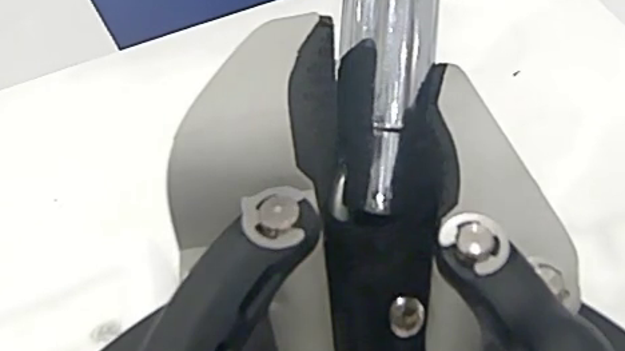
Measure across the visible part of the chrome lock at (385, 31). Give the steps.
True size ≈ 1.9 cm
Opposite edges: (337, 29), (435, 35)
Size in the image = √((435 - 337)² + (35 - 29)²) = 98 px
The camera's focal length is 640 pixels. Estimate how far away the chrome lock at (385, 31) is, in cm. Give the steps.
Depth = focal length × true size / size in the image = 640 × 1.9 / 98 = 12.4 cm
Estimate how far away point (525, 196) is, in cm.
9.8
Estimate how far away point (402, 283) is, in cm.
10.9
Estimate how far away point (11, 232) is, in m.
0.458
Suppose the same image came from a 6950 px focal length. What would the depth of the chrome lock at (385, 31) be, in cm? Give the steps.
Depth = focal length × true size / size in the image = 6950 × 1.9 / 98 = 134.7 cm
